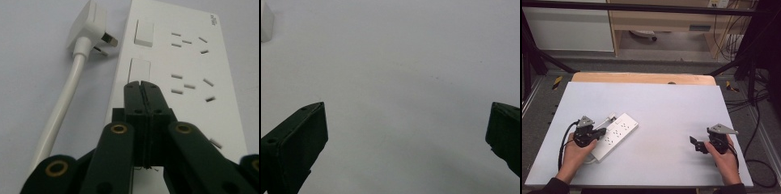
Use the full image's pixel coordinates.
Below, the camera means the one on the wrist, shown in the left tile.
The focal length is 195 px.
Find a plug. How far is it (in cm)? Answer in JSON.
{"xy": [89, 27], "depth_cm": 13.7}
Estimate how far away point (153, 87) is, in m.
0.098
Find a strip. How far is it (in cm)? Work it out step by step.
Position in the image: (189, 63)
Edge pixels: (118, 63), (234, 89)
Apparent size = √((234 - 118)² + (89 - 63)²) = 119 px
Real size ≈ 8.5 cm
Distance = focal length · real size / apparent size = 195 · 8.5 / 119 = 13.9 cm
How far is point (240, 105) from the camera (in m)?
0.162
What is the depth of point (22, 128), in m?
0.127
